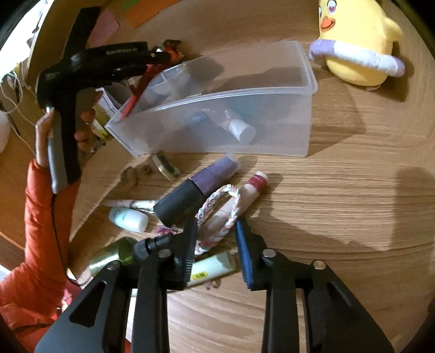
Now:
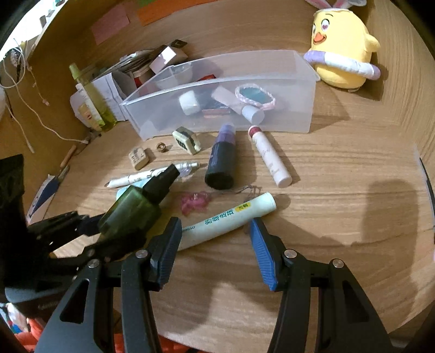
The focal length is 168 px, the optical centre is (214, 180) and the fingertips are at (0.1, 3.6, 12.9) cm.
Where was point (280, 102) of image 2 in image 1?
[273, 119]
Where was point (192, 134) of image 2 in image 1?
[171, 160]
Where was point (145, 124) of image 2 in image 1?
[134, 142]
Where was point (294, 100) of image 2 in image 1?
[287, 117]
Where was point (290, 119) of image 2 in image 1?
[283, 139]
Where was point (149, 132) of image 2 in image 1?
[139, 149]
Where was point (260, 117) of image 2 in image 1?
[250, 135]
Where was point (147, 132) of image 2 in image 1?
[137, 149]
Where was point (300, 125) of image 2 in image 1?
[295, 147]
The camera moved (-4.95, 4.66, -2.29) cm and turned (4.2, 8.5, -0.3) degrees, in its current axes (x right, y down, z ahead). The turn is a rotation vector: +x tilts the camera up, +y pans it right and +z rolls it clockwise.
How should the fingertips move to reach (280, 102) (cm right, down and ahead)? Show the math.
Match in image 1: (273, 119)
Lens distortion: too large to triangulate
Depth ≈ 15.5 cm
Right of the camera ≈ 7.1 cm
Down from the camera ≈ -8.3 cm
Offset = (right, down, depth) − fingertips = (7.1, -8.3, 15.5) − (0.1, 3.6, 12.9) = (7.0, -11.9, 2.6) cm
Between the fingers? no
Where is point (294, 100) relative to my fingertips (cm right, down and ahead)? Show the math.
Match in image 1: (287, 117)
Lens distortion: too large to triangulate
Depth ≈ 14.8 cm
Right of the camera ≈ 8.4 cm
Down from the camera ≈ -8.3 cm
Offset = (right, down, depth) − fingertips = (8.4, -8.3, 14.8) − (0.1, 3.6, 12.9) = (8.3, -11.9, 1.9) cm
Between the fingers? no
